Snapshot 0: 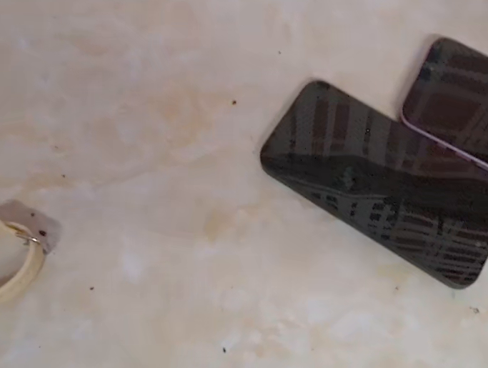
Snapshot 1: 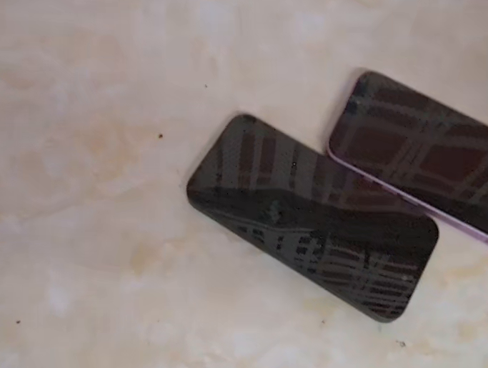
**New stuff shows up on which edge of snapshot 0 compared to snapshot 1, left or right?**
left

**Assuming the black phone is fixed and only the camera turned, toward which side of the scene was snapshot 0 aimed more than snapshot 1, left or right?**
left

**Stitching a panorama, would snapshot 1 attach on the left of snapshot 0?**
no

